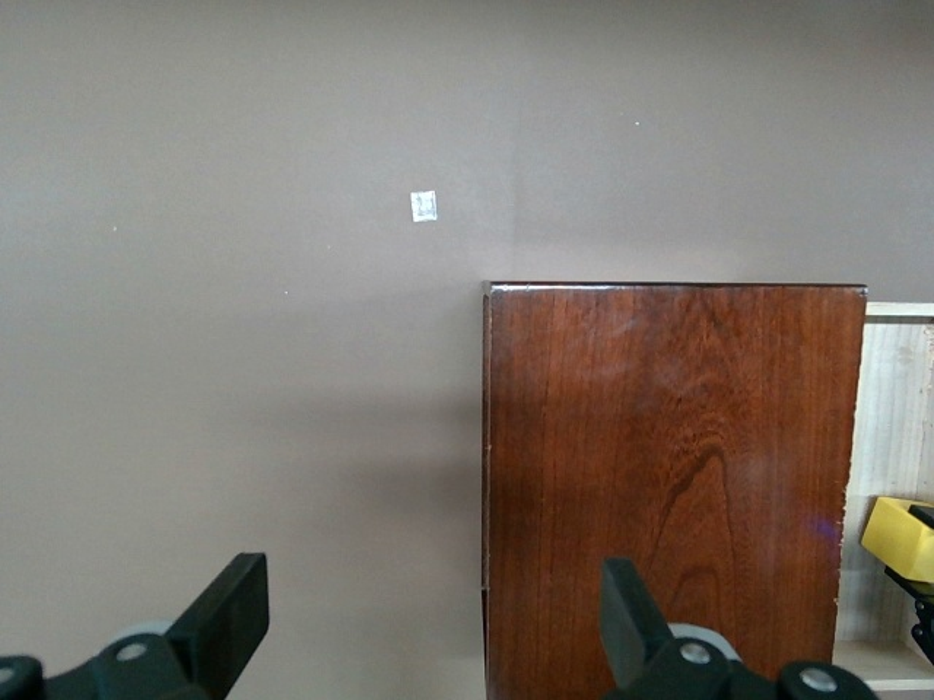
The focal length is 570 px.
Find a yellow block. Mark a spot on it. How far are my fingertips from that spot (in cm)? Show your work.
Where the fingertips would meet: at (436, 570), depth ~ 16.4 cm
Yellow block: at (896, 535), depth ~ 47.0 cm
Forward = object depth - fingertip depth = 47.0 - 16.4 = 30.6 cm
Right of the fingertips ~ 36.7 cm
Down from the fingertips ~ 8.9 cm
Straight-line distance = sqrt(forward**2 + right**2 + down**2) = sqrt(30.6**2 + 36.7**2 + 8.9**2) = 48.6 cm
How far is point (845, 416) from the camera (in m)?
0.388
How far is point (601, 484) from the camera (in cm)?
39.1
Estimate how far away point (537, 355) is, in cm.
37.8
